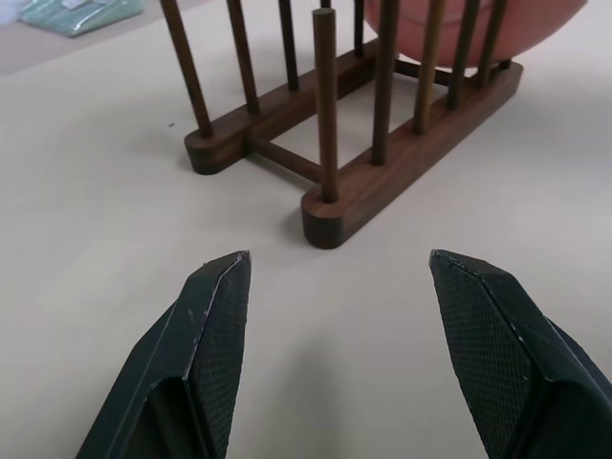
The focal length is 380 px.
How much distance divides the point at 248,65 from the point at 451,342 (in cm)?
19.8

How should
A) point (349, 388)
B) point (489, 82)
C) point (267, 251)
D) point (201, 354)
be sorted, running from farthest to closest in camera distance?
point (489, 82) → point (267, 251) → point (349, 388) → point (201, 354)

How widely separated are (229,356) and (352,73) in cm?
26.4

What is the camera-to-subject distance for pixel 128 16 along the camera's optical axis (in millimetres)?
480

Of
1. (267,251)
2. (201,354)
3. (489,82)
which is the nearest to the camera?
(201,354)

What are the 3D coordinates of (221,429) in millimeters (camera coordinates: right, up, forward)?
(-16, -37, 70)

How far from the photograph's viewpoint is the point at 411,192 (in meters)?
0.201

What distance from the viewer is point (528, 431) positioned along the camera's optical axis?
6.2 centimetres

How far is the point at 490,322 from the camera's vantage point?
7.1 centimetres

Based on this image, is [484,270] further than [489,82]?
No

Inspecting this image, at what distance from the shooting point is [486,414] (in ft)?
0.239

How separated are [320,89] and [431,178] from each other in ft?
0.302

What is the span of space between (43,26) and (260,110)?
41.3cm

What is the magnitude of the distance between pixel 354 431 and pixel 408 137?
15.9 cm

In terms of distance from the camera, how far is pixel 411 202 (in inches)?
7.68

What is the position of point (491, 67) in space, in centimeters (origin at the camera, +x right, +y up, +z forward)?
(13.0, 11.6, 26.2)

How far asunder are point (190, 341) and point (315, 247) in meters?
0.116

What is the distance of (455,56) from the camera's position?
21.0cm

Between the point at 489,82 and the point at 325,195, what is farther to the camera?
the point at 489,82

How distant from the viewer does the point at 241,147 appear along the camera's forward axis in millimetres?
237

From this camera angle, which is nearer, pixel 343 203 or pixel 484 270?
pixel 484 270

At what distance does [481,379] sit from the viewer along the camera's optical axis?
0.075 m

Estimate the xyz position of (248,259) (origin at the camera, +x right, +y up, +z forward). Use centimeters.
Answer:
(-1.6, -0.7, 10.3)
